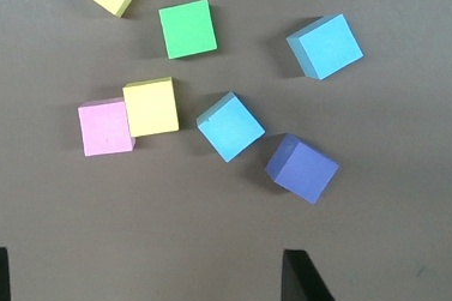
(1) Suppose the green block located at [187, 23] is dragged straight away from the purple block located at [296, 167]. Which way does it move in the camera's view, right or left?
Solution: left
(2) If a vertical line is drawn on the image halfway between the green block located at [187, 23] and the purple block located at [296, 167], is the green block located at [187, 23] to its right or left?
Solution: left
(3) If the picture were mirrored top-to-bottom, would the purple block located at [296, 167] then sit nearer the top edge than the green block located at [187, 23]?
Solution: yes
